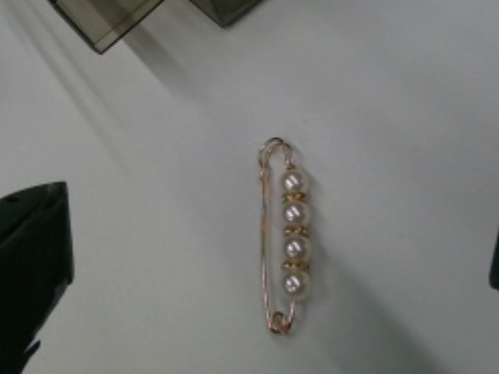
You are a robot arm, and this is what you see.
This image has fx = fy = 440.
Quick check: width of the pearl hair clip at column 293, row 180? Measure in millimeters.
19 millimeters
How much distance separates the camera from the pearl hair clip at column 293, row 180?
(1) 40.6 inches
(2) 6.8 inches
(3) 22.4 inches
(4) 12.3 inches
2
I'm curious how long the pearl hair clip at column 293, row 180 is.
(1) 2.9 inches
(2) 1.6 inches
1
